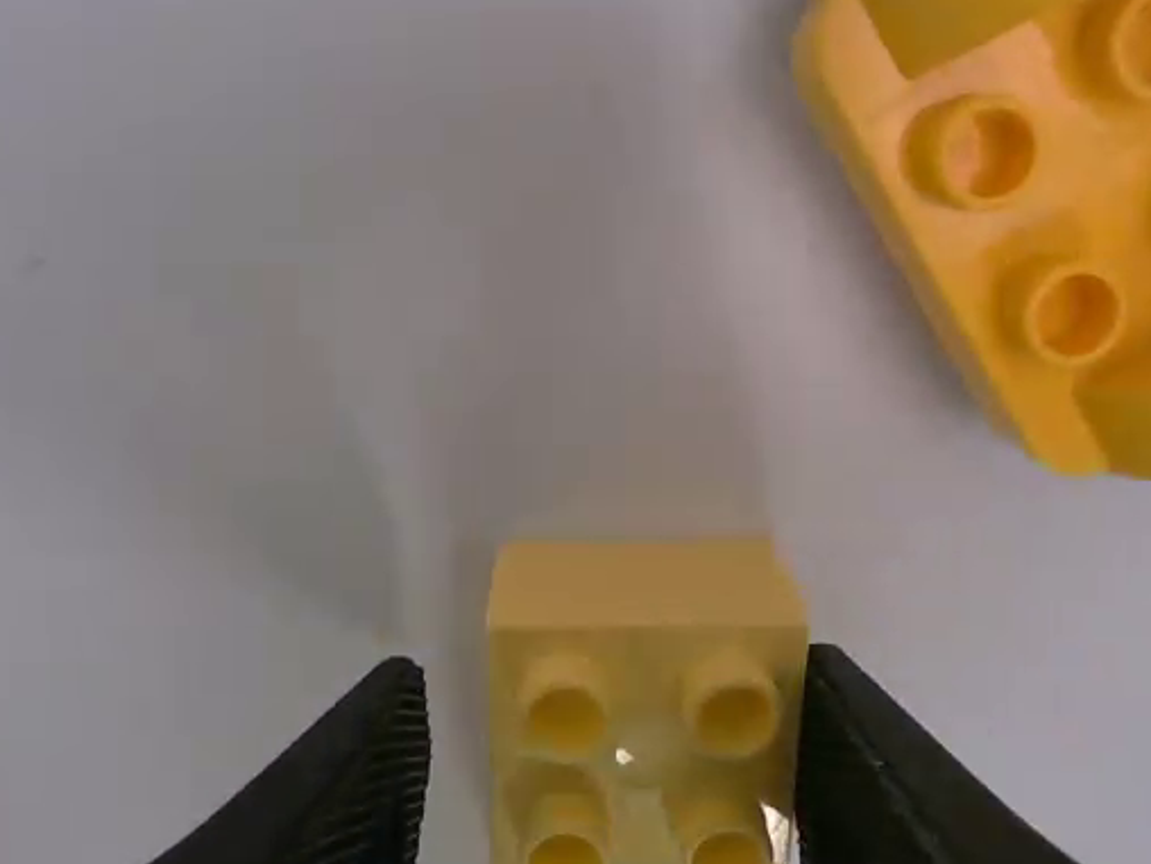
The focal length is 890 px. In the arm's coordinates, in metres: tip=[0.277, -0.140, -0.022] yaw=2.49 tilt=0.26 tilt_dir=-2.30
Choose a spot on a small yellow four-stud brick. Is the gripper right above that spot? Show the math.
Small yellow four-stud brick: pixel (646, 715)
Where the gripper would land: (613, 701)
Offset right in the picture ≈ 0.003 m
Offset up in the picture ≈ 0.004 m
Picture right, in the arm's axes = (cos(yaw), sin(yaw)) = (cos(2.49), sin(2.49)) = (-0.795, 0.606)
Picture up, in the arm's axes = (-sin(yaw), cos(yaw)) = (-0.606, -0.795)
Move = offset right × picture right + offset up × picture up = 0.003 × (-0.795, 0.606) + 0.004 × (-0.606, -0.795) = (-0.005, -0.001) m
New position = tip + move = (0.277, -0.140) + (-0.005, -0.001) = (0.272, -0.141) m
Length of the move = √((-0.005)² + (-0.001)²) = 0.005 m
Lined up (within 0.02 m)? 0.005 < 0.02, so yes
